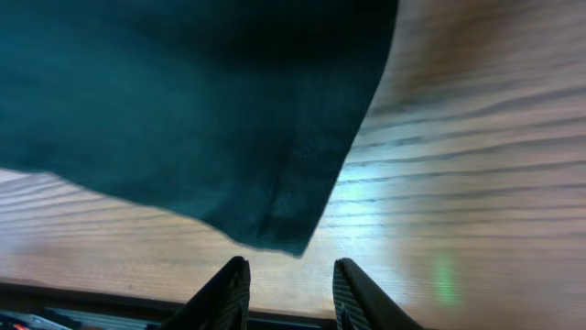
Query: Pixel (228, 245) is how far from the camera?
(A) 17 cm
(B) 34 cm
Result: A
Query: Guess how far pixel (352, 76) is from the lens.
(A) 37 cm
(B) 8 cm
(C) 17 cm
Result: B
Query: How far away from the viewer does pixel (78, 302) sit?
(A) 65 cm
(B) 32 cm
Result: B
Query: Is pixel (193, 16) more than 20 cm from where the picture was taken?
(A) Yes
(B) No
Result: B
